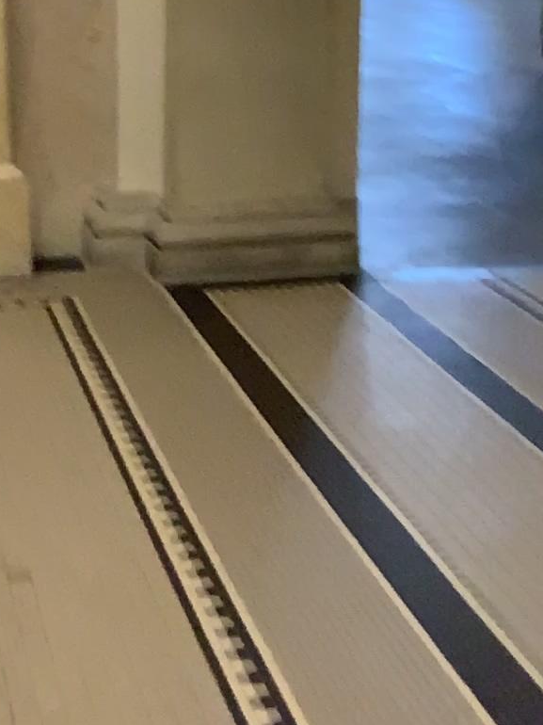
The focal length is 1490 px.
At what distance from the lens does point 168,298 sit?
4875 mm

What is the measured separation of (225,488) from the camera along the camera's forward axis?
3457 millimetres

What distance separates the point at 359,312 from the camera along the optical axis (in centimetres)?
479

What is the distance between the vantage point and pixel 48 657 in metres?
2.73

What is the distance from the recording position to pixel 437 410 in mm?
3974

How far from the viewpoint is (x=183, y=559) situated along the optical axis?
10.2 feet
